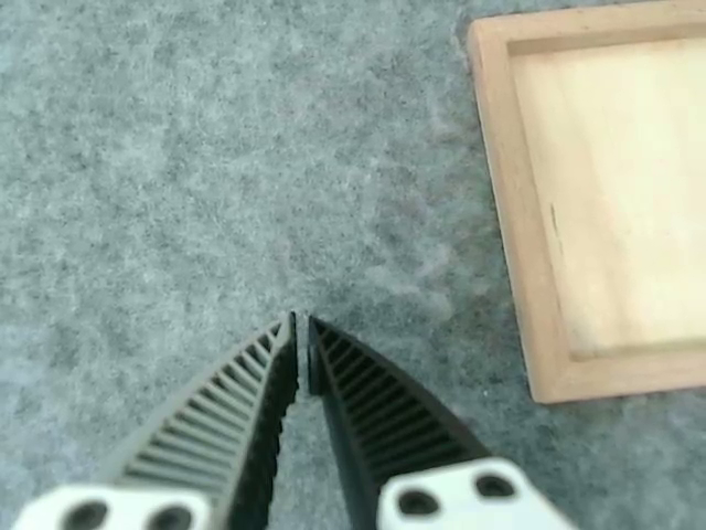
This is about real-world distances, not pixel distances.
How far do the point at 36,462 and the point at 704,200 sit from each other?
19.6 centimetres

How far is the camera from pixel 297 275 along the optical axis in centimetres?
14.1

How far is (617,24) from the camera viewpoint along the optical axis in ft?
0.471

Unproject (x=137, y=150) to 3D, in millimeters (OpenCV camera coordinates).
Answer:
(-65, -36, 150)

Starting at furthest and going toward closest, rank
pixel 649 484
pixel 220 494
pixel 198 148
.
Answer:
pixel 198 148 → pixel 649 484 → pixel 220 494

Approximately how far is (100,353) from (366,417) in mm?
86

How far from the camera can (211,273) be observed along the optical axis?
0.465 ft

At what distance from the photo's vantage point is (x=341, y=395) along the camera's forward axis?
0.099 meters

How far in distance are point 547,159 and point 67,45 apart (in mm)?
152

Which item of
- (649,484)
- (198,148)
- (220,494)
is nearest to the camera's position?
(220,494)

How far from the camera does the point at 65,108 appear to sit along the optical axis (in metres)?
0.154

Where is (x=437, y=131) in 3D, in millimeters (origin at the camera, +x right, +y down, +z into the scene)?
(25, -40, 147)

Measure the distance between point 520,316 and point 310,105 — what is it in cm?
8.6

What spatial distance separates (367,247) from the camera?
141mm

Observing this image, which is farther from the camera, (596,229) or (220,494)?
(596,229)

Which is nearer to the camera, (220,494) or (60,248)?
(220,494)

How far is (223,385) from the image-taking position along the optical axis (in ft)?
0.326

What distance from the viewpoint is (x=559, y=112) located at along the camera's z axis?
14.4 centimetres

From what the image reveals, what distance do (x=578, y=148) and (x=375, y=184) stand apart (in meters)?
0.059

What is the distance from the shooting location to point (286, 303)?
0.139 m

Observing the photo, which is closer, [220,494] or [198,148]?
[220,494]

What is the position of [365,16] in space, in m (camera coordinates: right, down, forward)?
(0.004, -0.079, 0.156)

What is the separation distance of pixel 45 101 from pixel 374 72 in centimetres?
10.2
